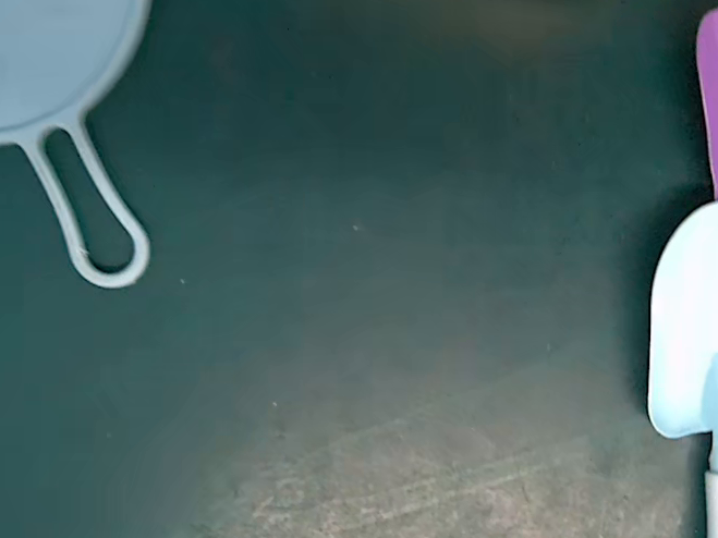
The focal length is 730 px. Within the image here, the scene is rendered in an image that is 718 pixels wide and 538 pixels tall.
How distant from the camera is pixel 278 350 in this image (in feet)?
0.925

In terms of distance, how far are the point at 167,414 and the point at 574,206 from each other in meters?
0.171

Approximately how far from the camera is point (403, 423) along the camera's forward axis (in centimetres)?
28.3

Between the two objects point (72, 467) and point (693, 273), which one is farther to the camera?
point (72, 467)

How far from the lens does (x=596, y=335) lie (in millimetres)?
280

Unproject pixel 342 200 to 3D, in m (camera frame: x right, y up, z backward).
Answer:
(-0.004, 0.023, -0.278)

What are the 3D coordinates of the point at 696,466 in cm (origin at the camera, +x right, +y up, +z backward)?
(14.1, -7.7, -28.3)

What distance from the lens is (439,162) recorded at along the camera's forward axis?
276 millimetres

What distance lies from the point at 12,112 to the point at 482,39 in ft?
0.539

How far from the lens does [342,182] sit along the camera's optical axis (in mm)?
277

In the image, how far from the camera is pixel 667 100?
27.2 cm

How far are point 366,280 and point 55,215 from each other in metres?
0.112

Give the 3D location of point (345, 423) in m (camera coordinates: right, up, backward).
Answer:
(-0.003, -0.056, -0.284)

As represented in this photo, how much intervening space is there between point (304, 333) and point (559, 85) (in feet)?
0.429

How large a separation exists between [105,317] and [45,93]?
0.075 meters

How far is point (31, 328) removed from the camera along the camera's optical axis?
11.16 inches

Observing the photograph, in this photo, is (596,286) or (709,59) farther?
(596,286)

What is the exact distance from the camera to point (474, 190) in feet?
0.908

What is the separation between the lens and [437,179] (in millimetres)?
277

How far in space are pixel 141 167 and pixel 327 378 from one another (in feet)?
0.321
